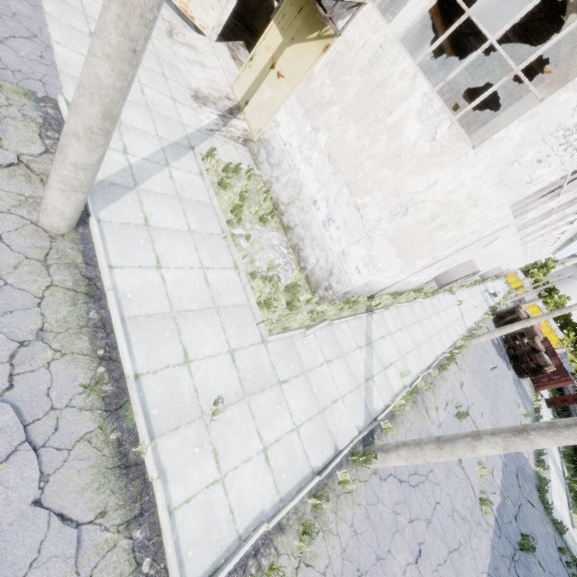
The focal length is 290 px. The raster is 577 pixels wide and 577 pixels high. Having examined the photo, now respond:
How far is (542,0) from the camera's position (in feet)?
35.5

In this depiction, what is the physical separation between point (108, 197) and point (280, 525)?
22.9ft

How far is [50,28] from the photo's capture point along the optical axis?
22.3 feet

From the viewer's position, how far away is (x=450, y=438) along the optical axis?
619 centimetres

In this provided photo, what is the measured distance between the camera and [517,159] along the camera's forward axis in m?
5.84

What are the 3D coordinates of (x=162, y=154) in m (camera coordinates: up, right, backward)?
(3.46, -3.25, -7.45)

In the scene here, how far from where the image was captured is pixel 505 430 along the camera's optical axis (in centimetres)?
559

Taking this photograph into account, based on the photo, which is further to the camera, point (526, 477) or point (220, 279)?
point (526, 477)

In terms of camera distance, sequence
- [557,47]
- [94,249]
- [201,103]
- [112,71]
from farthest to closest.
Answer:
1. [557,47]
2. [201,103]
3. [94,249]
4. [112,71]

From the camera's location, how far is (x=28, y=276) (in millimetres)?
4250

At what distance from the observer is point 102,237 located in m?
5.30

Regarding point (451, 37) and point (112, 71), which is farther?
point (451, 37)

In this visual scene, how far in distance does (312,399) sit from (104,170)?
690 centimetres

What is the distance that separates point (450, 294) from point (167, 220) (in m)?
22.8

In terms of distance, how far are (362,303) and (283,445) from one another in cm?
686

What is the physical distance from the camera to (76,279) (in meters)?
4.67

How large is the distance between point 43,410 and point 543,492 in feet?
73.7

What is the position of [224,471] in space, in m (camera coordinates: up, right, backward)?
(-3.10, -1.08, -4.89)

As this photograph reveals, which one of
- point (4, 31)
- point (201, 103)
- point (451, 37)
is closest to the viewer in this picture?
point (4, 31)

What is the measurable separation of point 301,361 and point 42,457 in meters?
5.17

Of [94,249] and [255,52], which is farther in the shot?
[255,52]

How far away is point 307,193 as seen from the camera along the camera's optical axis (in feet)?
30.0

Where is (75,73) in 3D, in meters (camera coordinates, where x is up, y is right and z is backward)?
(4.98, -4.93, -6.68)
